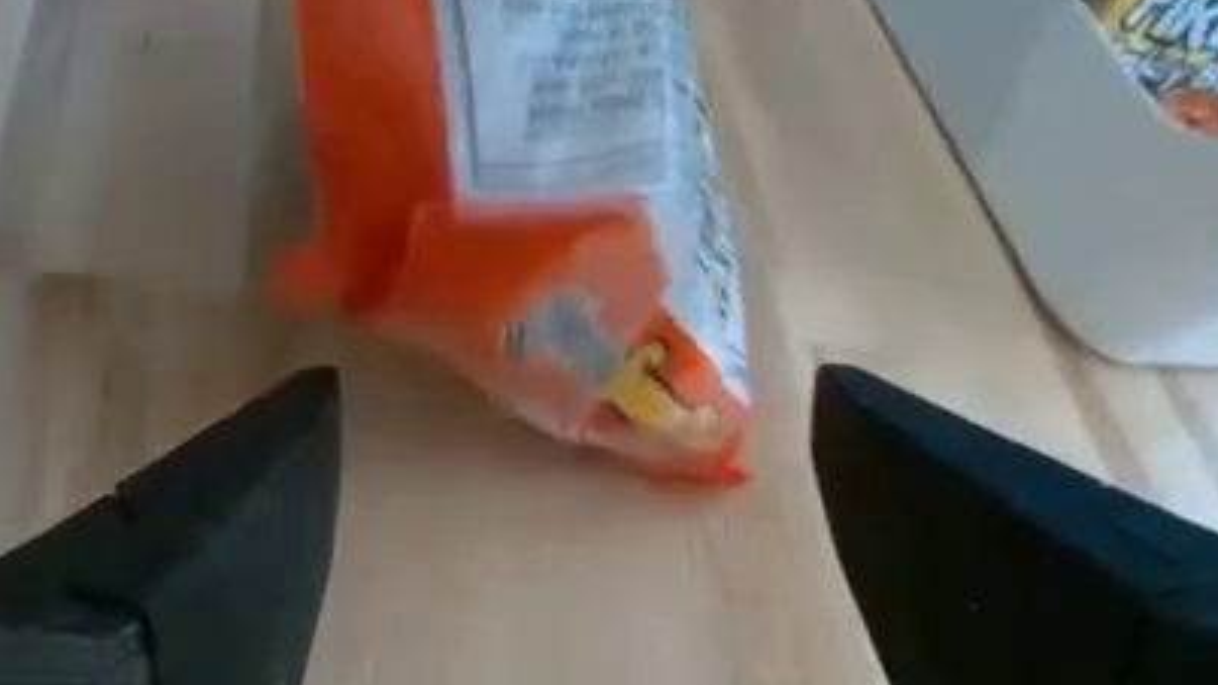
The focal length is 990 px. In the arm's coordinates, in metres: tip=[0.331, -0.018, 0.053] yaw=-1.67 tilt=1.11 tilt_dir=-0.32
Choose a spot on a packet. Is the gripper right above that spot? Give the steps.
Packet: pixel (522, 234)
Spot straight below the gripper: (396, 601)
Error right in the picture ≈ -0.013 m (as if seen from straight overhead; perspective puts the point's pixel right of the landing spot)
Error up in the picture ≈ 0.012 m
Picture right, in the arm's axes = (cos(yaw), sin(yaw)) = (cos(-1.67), sin(-1.67)) = (-0.099, -0.995)
Picture up, in the arm's axes = (-sin(yaw), cos(yaw)) = (0.995, -0.099)
Move = error right × picture right + error up × picture up = -0.013 × (-0.099, -0.995) + 0.012 × (0.995, -0.099) = (0.013, 0.012) m
New position = tip + move = (0.331, -0.018) + (0.013, 0.012) = (0.344, -0.006) m
Length of the move = √(0.013² + 0.012²) = 0.018 m
Lined up (within 0.02 m)? 0.018 < 0.02, so yes
